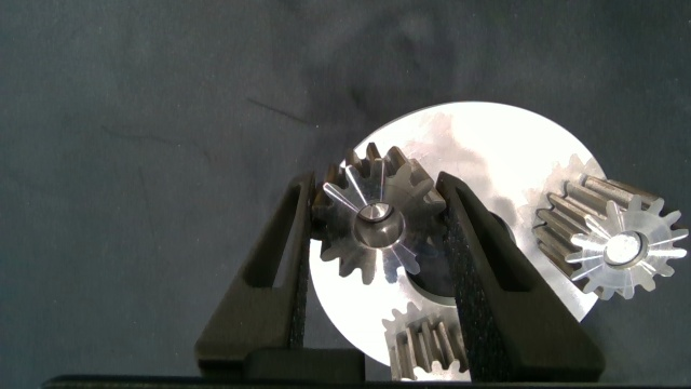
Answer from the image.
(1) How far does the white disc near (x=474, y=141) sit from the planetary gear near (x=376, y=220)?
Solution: 6.1 cm
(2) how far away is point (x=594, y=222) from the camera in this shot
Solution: 12.5 cm
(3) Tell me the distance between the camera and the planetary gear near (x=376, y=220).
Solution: 11.4 cm
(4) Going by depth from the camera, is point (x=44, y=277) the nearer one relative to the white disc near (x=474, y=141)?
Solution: no
